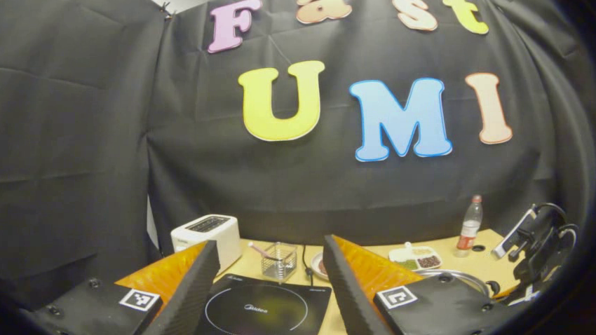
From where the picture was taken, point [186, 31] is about 36.0 inches away.
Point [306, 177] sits 32.6 inches from the camera.
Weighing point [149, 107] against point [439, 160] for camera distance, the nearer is point [439, 160].
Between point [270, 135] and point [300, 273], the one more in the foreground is point [300, 273].
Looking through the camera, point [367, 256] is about 5.1 inches away.
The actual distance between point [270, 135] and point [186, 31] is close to 34.3 inches.
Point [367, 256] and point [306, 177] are 27.6 inches apart.
